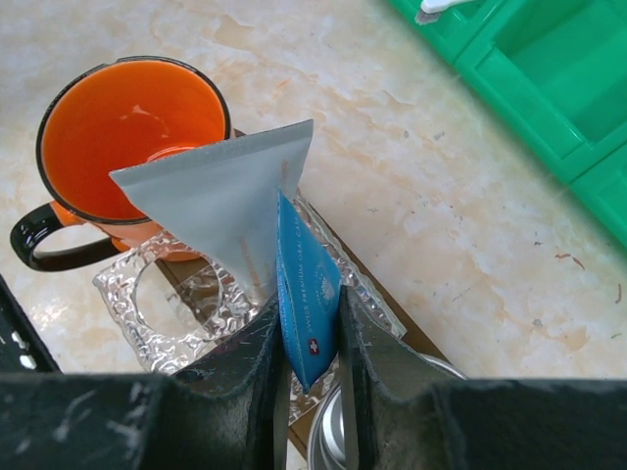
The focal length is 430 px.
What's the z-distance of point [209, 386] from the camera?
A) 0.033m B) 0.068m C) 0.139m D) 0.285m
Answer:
B) 0.068m
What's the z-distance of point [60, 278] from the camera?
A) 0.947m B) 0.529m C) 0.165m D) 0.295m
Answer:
D) 0.295m
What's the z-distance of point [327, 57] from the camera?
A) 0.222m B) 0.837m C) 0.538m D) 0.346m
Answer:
D) 0.346m
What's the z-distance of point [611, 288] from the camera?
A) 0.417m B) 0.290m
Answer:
B) 0.290m
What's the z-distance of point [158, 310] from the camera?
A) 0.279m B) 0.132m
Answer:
A) 0.279m
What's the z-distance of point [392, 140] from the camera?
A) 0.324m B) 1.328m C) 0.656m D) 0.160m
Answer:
A) 0.324m
